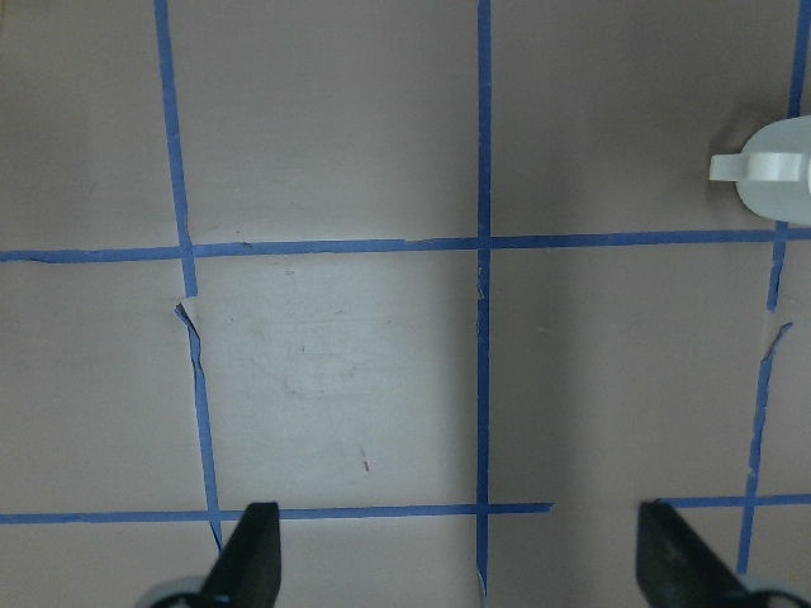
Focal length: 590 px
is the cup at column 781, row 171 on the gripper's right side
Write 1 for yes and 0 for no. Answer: 1
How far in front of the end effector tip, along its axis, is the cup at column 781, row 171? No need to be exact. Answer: About 24 cm.
